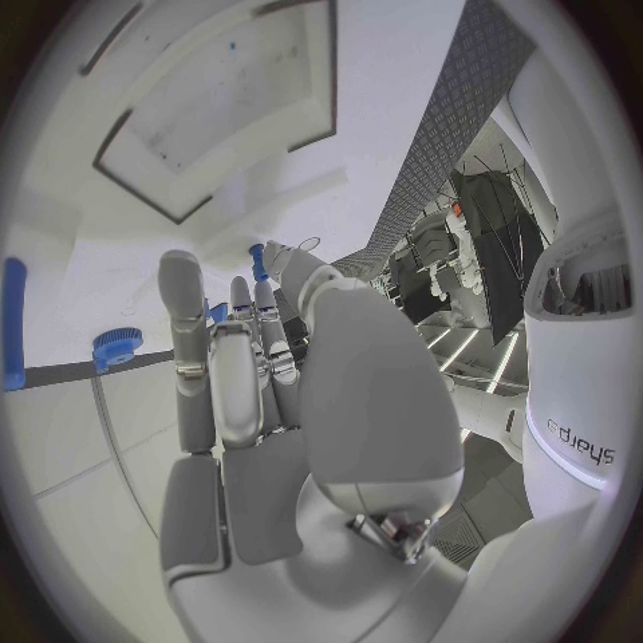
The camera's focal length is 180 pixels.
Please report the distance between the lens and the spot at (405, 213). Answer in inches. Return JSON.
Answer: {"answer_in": 7.8}
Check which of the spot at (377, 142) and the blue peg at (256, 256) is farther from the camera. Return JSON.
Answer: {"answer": "blue peg at (256, 256)"}
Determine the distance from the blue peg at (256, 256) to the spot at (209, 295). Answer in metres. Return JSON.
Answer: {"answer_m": 0.078}
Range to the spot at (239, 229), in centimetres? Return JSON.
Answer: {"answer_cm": 10.3}
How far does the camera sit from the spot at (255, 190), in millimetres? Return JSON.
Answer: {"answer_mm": 82}
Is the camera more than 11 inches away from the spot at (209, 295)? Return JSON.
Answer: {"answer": false}
